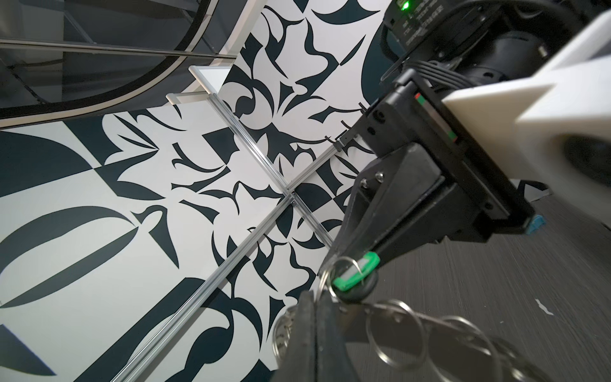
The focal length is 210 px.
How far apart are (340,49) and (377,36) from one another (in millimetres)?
114

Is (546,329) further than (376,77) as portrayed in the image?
No

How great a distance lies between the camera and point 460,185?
10.3 cm

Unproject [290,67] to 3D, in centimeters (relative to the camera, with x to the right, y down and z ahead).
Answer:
(-8.1, -37.7, 74.9)

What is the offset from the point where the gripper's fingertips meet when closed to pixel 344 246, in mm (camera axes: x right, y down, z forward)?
(17, -20, 18)

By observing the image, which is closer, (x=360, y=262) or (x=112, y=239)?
(x=360, y=262)

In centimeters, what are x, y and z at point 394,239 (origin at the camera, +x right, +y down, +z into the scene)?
(3.9, 2.6, 10.4)

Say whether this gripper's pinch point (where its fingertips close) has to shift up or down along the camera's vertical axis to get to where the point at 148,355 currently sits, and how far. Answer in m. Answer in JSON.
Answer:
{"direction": "down", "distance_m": 0.269}

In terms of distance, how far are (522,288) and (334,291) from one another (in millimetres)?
552

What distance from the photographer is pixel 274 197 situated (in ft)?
2.958

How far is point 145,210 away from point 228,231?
0.745 feet

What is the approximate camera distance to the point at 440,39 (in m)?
0.144

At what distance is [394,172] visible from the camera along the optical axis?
105 mm

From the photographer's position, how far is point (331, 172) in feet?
2.777

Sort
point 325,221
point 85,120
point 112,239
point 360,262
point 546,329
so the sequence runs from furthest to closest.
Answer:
point 325,221
point 85,120
point 112,239
point 546,329
point 360,262

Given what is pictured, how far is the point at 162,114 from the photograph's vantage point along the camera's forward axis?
2.357 feet

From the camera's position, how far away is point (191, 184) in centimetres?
67.6

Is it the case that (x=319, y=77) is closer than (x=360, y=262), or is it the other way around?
(x=360, y=262)

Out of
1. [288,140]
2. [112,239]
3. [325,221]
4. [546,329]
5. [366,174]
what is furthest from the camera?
[325,221]

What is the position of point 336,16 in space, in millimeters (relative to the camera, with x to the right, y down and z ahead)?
(69, -465, 637)

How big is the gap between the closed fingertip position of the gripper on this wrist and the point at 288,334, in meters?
0.025

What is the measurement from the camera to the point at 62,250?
42.7 cm

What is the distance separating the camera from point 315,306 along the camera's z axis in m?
0.081

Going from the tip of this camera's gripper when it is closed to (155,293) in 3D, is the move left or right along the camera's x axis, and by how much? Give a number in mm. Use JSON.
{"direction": "left", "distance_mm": 366}

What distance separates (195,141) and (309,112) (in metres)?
0.420

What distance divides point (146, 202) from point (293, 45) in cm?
62.9

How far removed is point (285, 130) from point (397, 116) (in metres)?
0.778
